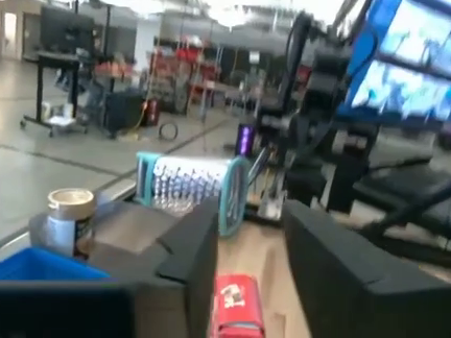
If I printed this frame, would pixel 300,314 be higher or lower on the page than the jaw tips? Pixel 300,314 is lower in the frame.
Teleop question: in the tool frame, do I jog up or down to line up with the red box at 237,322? To aim directly at the red box at 237,322, the end effector must shift, in its own frame, down.
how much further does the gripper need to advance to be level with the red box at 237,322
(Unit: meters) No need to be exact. Measured along the approach axis, the fingertips are short of the red box at 237,322 by 0.12 meters.
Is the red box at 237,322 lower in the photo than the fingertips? Yes.
